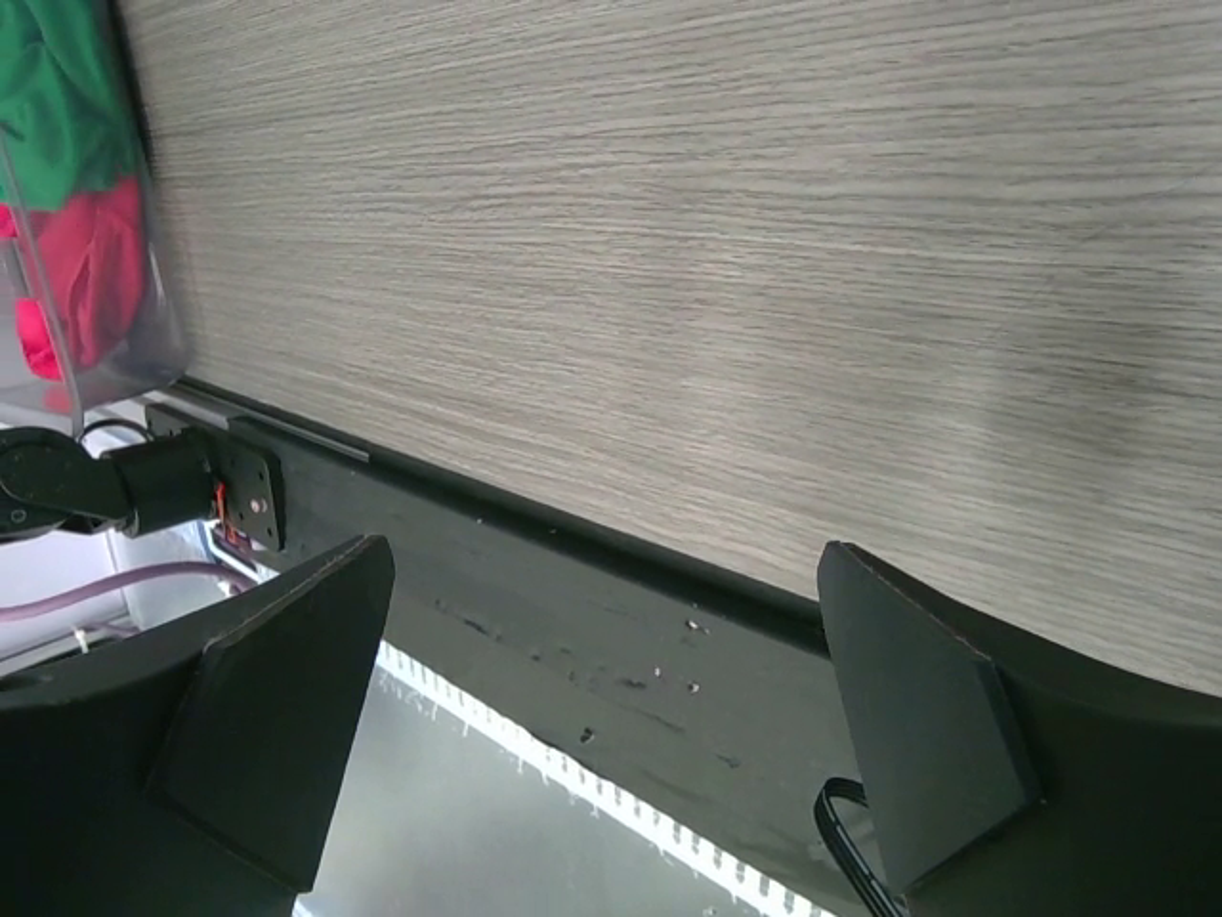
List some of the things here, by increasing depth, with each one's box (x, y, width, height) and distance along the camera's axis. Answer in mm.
1. green cloth: [0, 0, 139, 210], 454 mm
2. red cloth: [0, 178, 145, 202], 480 mm
3. clear plastic bin: [0, 0, 187, 432], 498 mm

